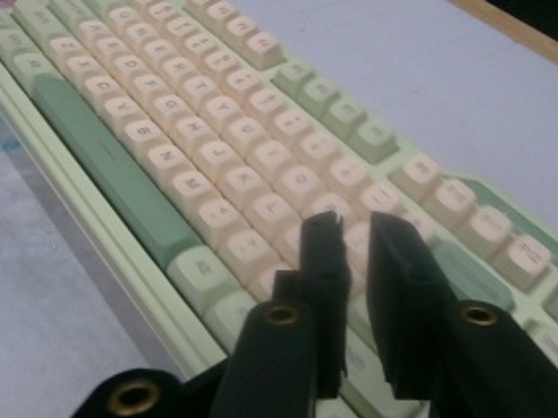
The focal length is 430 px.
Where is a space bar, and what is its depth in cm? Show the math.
Pixel: (158, 225)
Endpoints: (96, 180), (127, 154)
Size in the image = √((127 - 96)² + (180 - 154)²) = 40 px
Actual size ≈ 1.6 cm
Distance from the camera = focal length × actual size / size in the image = 430 × 1.6 / 40 = 17.2 cm
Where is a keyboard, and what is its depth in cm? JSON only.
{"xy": [198, 142], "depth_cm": 18.8}
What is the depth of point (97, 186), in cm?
17.5
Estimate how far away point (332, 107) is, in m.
0.206
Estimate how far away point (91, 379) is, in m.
0.148
